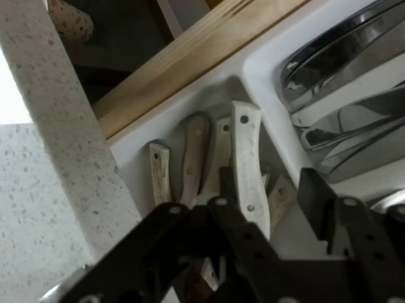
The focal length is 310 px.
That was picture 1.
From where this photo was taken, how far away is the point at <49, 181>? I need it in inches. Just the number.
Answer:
5.8
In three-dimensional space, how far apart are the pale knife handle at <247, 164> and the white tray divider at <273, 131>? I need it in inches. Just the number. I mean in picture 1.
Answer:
1.2
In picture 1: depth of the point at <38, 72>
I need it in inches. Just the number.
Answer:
6.3
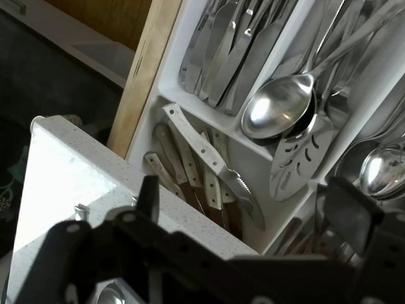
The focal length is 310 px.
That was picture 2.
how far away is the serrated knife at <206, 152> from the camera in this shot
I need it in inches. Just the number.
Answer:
16.3
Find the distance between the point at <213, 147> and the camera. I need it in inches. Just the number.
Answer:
17.2
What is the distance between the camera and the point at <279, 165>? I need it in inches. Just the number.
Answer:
14.8
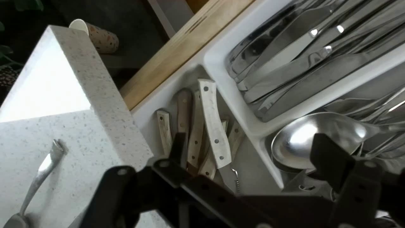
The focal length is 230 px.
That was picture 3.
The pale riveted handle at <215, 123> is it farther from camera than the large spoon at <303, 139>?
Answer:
yes
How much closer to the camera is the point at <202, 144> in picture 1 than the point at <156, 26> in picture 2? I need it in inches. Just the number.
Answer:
3.5
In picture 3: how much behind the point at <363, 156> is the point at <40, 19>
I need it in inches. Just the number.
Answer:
20.6
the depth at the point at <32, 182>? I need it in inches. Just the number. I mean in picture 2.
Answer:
15.9
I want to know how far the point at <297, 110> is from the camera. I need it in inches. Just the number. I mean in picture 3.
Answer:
9.8
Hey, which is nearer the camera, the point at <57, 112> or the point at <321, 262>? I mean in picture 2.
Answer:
point at <321, 262>
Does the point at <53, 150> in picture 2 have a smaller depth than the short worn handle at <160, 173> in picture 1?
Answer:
no
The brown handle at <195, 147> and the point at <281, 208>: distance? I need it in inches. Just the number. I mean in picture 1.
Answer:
3.5
